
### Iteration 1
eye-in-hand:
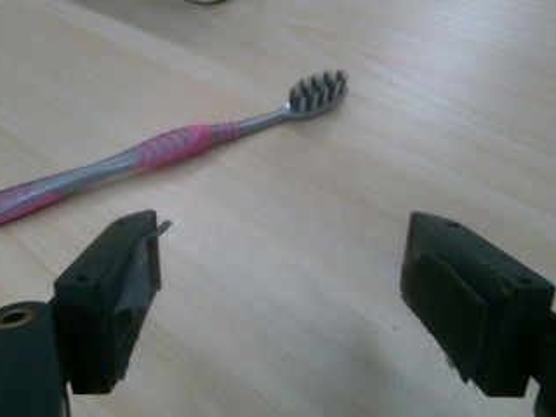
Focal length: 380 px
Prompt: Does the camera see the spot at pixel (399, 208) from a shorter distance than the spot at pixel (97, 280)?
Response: No.

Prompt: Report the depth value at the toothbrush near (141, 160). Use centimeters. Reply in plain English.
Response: The depth of the toothbrush near (141, 160) is 16.0cm.

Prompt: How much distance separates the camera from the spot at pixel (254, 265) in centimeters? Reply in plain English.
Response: The spot at pixel (254, 265) lies at roughly 14.5cm from the camera.

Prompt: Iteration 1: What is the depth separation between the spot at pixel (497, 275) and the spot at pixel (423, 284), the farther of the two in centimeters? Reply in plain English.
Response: The depth of the spot at pixel (423, 284) minus the depth of the spot at pixel (497, 275) comes out to 2.0cm.

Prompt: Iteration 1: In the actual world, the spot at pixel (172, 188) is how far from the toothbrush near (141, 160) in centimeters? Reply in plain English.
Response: A straight line from the spot at pixel (172, 188) to the toothbrush near (141, 160) would be 1.8cm long.


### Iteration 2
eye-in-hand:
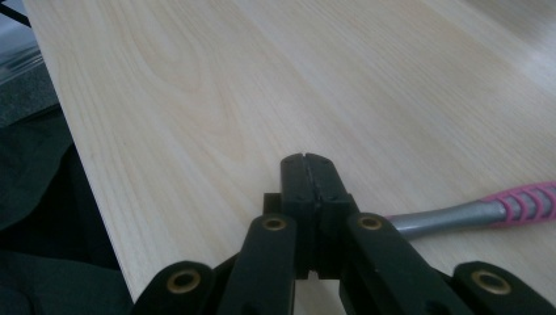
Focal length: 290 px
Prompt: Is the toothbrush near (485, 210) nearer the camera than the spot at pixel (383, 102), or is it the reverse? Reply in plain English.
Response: The toothbrush near (485, 210) and the spot at pixel (383, 102) differ in depth, and the closer of them is the toothbrush near (485, 210).


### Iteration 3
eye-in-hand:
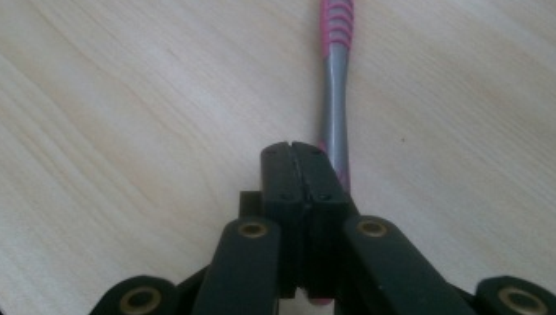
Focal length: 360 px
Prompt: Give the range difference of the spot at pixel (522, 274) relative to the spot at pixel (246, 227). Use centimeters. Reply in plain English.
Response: Along the optical axis, the spot at pixel (522, 274) is offset behind the spot at pixel (246, 227) by 4.9cm.

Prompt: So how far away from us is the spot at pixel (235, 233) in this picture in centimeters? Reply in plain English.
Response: The distance between the lens and the spot at pixel (235, 233) is 6.8cm.

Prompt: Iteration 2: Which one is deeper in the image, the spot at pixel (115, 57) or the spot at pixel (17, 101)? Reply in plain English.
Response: Given the spot at pixel (17, 101) and the spot at pixel (115, 57), the farther one from the lens is the spot at pixel (17, 101).

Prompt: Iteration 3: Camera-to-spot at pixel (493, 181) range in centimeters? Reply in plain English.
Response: The camera depth at the spot at pixel (493, 181) is 12.8cm.

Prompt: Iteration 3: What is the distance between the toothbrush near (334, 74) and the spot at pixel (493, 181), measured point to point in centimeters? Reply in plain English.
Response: Straight-line distance, the toothbrush near (334, 74) to the spot at pixel (493, 181): 6.7cm.

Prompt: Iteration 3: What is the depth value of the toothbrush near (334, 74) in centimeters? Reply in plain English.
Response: The toothbrush near (334, 74) has a depth from the camera of 13.2cm.

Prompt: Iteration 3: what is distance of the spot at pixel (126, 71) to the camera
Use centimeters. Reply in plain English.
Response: The camera's distance to the spot at pixel (126, 71) comes out to 13.1cm.

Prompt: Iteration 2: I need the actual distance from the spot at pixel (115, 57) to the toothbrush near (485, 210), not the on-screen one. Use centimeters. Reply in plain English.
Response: The Euclidean distance from the spot at pixel (115, 57) to the toothbrush near (485, 210) measures 19.1cm.

